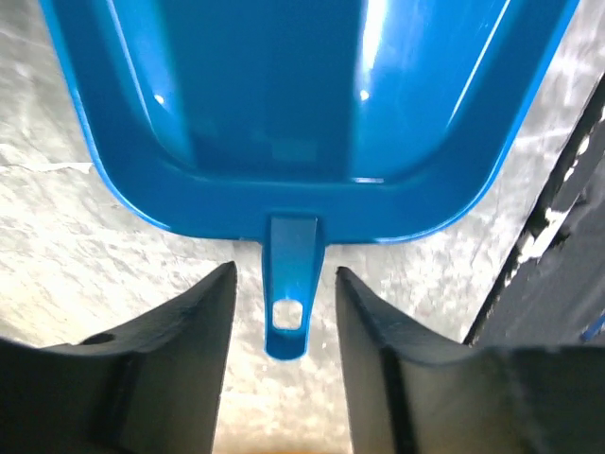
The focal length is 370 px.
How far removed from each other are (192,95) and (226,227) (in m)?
0.042

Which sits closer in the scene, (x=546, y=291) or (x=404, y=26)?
(x=404, y=26)

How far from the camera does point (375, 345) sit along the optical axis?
0.255 feet

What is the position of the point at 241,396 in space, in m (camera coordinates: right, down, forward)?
(-0.042, 0.117, 0.259)

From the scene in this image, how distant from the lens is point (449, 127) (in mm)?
119

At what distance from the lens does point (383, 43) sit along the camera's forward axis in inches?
4.09

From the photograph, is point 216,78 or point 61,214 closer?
point 216,78

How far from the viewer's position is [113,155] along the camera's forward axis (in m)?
0.105

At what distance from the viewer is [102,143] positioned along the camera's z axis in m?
0.100

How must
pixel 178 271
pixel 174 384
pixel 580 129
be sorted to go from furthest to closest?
1. pixel 178 271
2. pixel 580 129
3. pixel 174 384

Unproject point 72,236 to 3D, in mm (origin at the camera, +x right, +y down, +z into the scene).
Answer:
(-95, 3, 153)

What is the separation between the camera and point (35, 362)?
0.122 ft

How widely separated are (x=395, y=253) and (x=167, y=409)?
0.379 ft

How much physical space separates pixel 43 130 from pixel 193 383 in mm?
97

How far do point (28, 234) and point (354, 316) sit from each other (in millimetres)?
139

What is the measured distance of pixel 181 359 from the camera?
0.079 metres

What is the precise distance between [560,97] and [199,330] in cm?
12.9

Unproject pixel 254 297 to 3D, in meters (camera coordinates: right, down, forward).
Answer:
(-0.023, 0.033, 0.182)

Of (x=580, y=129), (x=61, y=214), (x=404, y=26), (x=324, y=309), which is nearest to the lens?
(x=404, y=26)

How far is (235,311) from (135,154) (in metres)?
0.102

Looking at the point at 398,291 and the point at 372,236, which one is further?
the point at 398,291

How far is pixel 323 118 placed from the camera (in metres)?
0.118

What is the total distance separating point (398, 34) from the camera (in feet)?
0.335
